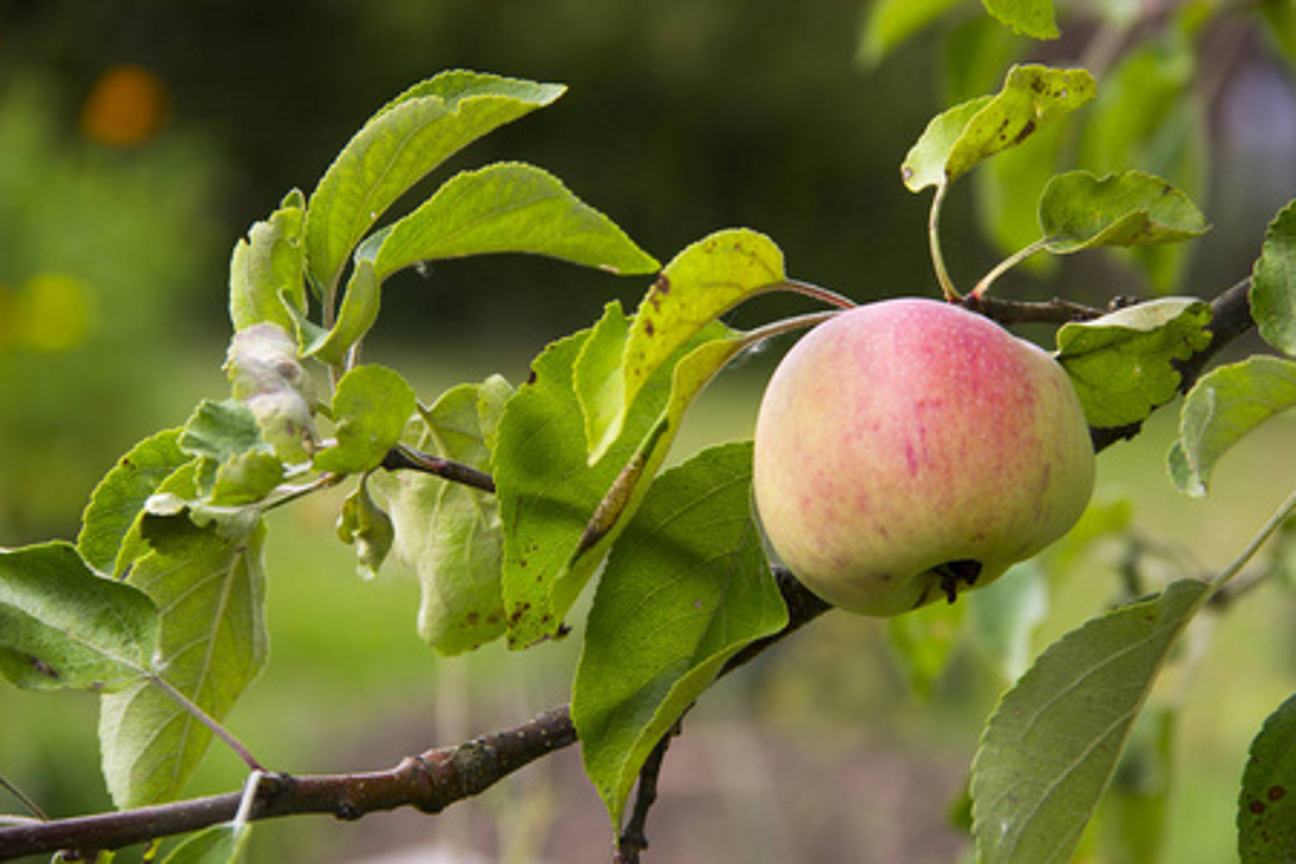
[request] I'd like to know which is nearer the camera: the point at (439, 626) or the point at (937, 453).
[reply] point at (937, 453)
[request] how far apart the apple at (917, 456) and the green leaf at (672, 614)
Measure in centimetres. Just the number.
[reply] 7.1
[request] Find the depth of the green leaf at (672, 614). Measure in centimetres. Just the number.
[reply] 47.0
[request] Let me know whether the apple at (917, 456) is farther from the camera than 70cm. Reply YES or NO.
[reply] NO.
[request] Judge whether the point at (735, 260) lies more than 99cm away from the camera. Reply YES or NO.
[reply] NO.
